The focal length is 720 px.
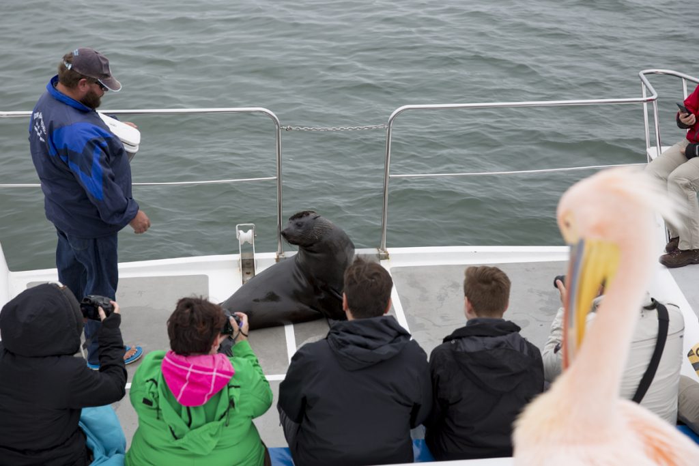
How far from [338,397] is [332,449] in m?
0.21

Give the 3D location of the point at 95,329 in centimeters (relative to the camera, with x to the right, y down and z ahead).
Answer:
(-145, 55, 414)

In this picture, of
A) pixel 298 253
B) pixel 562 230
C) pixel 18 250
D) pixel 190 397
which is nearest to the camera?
pixel 562 230

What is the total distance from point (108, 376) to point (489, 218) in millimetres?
6052

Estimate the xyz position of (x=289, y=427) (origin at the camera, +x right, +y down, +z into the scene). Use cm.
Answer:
(-26, 83, 308)

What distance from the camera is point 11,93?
34.9ft

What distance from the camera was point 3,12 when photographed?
13523mm

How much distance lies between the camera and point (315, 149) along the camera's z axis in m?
9.61

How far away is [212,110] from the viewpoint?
15.9 feet

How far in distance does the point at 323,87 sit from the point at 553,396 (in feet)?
32.9

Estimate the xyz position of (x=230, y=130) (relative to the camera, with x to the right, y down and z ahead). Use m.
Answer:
(-1.63, -1.40, 9.91)

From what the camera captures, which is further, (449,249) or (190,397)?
(449,249)

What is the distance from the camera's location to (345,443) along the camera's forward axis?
2725 mm

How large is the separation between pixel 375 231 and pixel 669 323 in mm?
5114

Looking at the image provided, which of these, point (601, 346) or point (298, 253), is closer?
point (601, 346)

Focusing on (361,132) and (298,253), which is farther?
(361,132)

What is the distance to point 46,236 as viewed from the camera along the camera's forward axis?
7.83 metres

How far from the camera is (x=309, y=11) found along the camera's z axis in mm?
14227

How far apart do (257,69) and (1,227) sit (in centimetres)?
511

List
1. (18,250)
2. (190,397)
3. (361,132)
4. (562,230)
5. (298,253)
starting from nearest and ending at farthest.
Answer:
(562,230)
(190,397)
(298,253)
(18,250)
(361,132)

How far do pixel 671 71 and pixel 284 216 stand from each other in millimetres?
4319

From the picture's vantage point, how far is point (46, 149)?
11.9 ft

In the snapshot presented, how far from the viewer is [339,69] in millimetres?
11836
